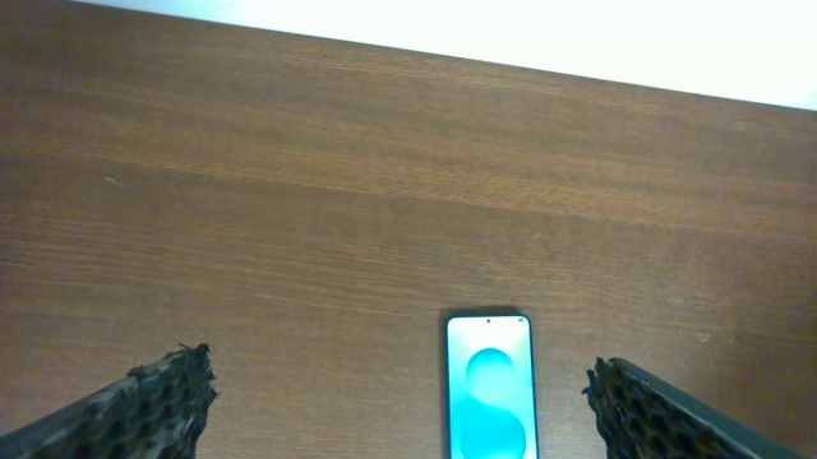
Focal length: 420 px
(1) How far from the tips of my gripper is the phone @ (489, 339)?
Solution: About 27.8 cm.
